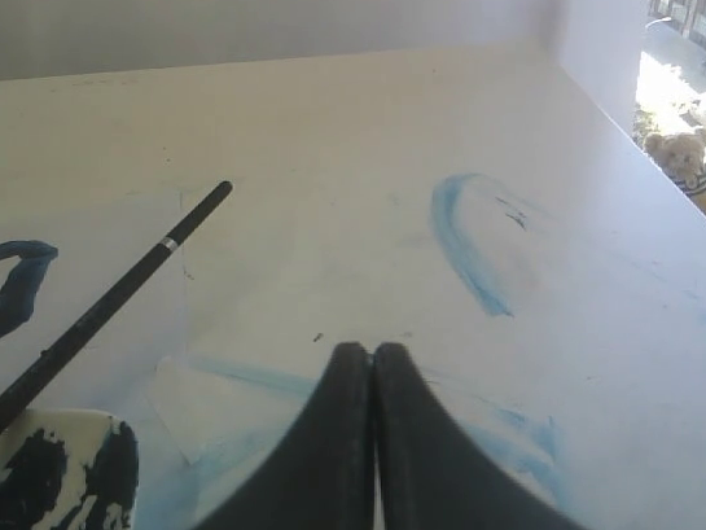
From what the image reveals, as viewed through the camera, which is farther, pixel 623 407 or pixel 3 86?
pixel 3 86

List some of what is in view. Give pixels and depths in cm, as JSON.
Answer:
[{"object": "dish", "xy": [90, 437], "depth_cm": 28.4}, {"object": "triangle", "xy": [4, 290], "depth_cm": 39.8}, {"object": "brush", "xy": [90, 329], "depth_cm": 32.1}]

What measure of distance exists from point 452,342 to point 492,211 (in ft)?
0.423

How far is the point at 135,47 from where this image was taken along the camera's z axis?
0.737 meters

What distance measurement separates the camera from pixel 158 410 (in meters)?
0.320

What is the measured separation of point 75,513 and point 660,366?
27.7 cm

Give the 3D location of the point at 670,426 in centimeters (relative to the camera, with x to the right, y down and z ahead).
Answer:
(14.5, 7.4, 29.9)

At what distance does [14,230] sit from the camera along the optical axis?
1.476ft

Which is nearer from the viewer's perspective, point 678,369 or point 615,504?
point 615,504

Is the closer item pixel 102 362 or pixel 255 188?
pixel 102 362

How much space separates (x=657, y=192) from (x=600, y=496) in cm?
25.3

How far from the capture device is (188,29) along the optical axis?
2.387 ft

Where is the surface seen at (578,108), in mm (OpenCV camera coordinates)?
(198, -138, 554)

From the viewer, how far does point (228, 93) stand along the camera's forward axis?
0.617 meters

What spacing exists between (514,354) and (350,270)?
0.372 ft

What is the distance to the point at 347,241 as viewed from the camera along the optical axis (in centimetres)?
42.0

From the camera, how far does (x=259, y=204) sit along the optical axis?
460 mm

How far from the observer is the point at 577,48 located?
2.475 ft
